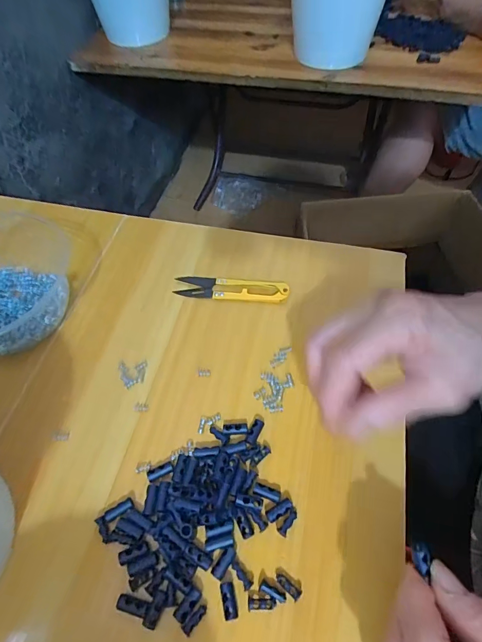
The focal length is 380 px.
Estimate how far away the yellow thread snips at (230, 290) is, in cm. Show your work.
Edge pixels: (174, 290), (287, 298)
Actual span ≈ 10.5 cm
Span in pixels = √((287 - 174)² + (298 - 290)²) = 113 px
Distance from the camera = focal length · actual span / span in pixels = 380 · 10.5 / 113 = 35.3 cm
